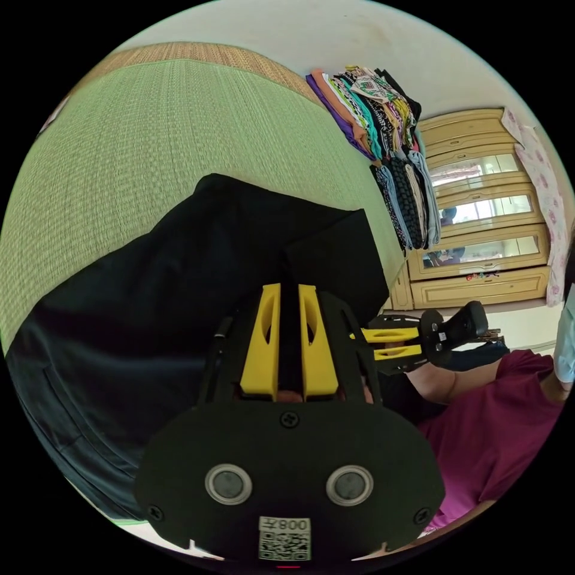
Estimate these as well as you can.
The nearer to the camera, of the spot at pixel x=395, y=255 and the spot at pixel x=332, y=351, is the spot at pixel x=332, y=351.
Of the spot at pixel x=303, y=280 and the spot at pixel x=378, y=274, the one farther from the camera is the spot at pixel x=378, y=274.
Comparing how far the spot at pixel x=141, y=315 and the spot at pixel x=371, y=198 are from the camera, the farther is the spot at pixel x=371, y=198.
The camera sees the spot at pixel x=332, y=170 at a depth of 39.5 centimeters.
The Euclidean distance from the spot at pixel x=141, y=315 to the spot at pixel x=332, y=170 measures 53.0 centimeters.
